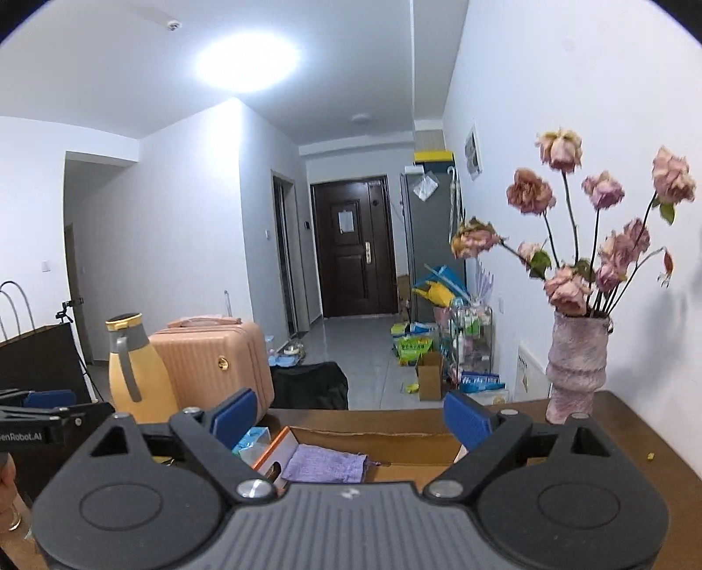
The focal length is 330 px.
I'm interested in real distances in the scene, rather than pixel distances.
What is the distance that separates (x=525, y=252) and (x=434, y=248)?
2482 millimetres

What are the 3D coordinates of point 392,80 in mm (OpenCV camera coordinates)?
(384, -2232, 2477)

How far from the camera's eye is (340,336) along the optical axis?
407.1cm

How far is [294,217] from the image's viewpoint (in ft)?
13.517

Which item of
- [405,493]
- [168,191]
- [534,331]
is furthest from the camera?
[168,191]

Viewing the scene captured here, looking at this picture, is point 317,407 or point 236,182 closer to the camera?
point 317,407

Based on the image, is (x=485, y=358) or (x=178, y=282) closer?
(x=485, y=358)

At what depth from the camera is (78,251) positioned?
310.5cm

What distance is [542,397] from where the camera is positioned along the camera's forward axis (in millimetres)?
1129

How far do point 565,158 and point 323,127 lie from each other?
401.0 cm

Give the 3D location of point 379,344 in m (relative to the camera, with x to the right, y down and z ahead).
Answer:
(0.302, 0.308, 3.591)

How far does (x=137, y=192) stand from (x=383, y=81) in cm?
279.9

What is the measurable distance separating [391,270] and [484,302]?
8.554 ft

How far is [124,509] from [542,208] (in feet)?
1.694

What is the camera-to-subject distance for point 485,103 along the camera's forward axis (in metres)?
1.459

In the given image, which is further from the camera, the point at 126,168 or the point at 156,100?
the point at 126,168

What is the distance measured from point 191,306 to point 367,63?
9.143ft

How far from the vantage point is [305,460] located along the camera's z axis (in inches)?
20.55

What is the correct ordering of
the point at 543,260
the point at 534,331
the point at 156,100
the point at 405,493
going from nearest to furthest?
the point at 405,493 → the point at 543,260 → the point at 534,331 → the point at 156,100

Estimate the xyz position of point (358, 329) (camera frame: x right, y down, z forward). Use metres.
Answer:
(0.079, 0.162, 4.356)

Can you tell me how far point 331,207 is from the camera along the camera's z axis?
15.362 ft

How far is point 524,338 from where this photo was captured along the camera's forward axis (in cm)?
141.4

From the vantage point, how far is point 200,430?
0.256ft
